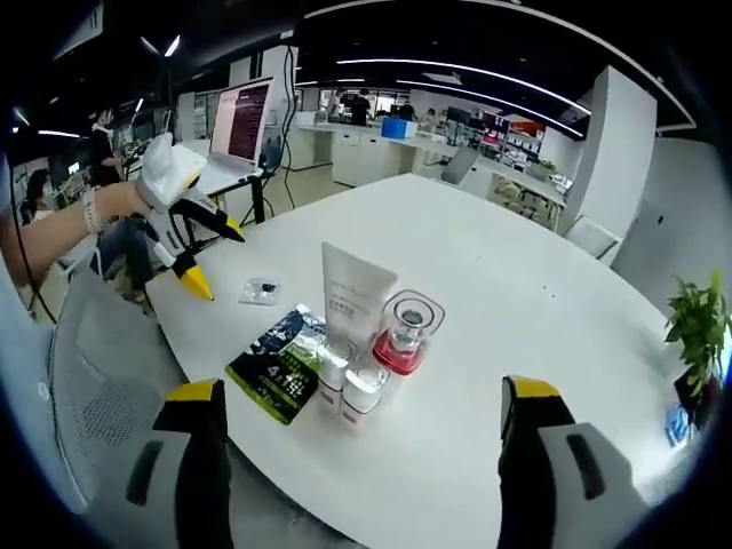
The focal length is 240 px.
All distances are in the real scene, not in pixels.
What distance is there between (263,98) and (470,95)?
5690mm

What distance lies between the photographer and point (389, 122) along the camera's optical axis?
2371 mm

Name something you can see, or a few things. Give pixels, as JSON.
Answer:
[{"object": "clear lid", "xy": [400, 337]}, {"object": "potted plant", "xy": [695, 332]}]

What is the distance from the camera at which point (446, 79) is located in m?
3.809

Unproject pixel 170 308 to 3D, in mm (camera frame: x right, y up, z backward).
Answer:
(-333, -59, -318)

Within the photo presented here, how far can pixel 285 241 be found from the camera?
0.509m

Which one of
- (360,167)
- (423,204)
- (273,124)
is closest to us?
(423,204)

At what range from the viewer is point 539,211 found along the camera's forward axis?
9.730 ft

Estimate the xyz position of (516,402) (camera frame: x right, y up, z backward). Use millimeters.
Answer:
(61, -51, -72)

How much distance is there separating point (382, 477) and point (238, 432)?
162 millimetres

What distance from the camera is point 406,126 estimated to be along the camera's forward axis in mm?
2424

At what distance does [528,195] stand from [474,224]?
11.859 ft

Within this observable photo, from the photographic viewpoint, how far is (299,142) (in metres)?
3.216

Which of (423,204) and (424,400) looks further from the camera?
(423,204)

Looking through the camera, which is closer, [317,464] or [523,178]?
[317,464]

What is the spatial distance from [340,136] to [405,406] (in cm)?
313.0

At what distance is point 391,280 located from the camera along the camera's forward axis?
0.506 feet

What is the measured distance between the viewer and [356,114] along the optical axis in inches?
161.21
